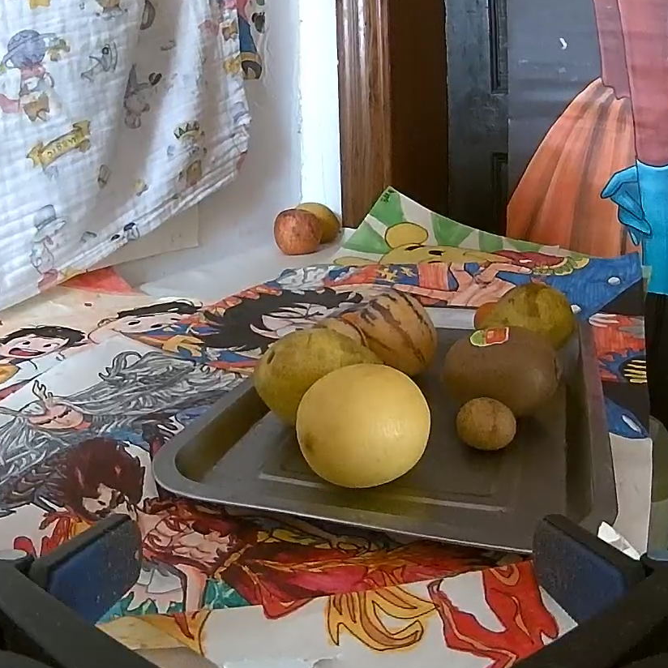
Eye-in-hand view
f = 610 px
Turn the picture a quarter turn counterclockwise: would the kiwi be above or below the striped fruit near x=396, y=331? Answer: Above
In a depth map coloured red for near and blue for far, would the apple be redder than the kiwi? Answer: No
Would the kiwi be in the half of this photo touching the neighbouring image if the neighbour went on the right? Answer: Yes
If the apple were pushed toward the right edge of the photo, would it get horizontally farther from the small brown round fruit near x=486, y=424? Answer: No
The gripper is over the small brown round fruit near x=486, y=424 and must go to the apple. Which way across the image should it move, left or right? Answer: Left
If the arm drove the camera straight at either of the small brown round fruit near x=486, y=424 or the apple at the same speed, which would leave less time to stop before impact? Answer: The small brown round fruit
